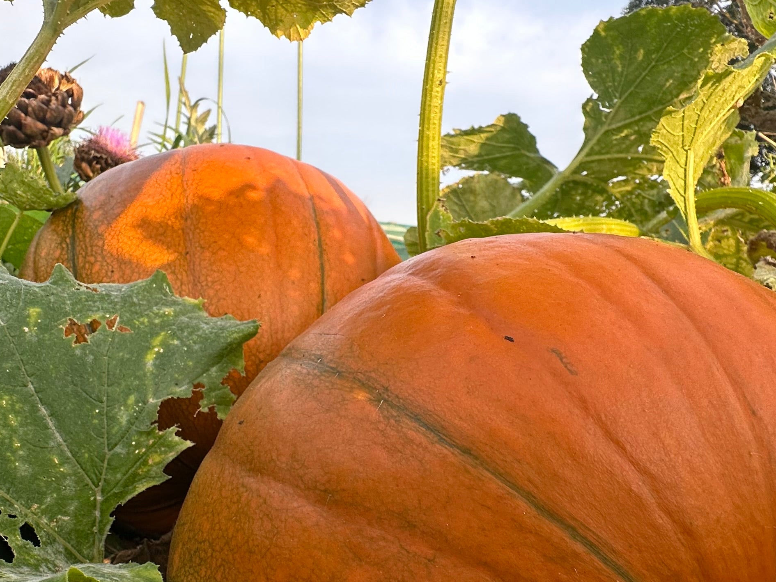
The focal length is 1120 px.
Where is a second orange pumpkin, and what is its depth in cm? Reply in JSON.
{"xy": [217, 261], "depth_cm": 60.7}
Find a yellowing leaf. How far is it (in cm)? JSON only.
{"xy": [714, 114], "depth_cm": 59.2}
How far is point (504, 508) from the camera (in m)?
0.353
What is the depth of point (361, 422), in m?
0.380
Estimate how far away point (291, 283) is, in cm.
61.8
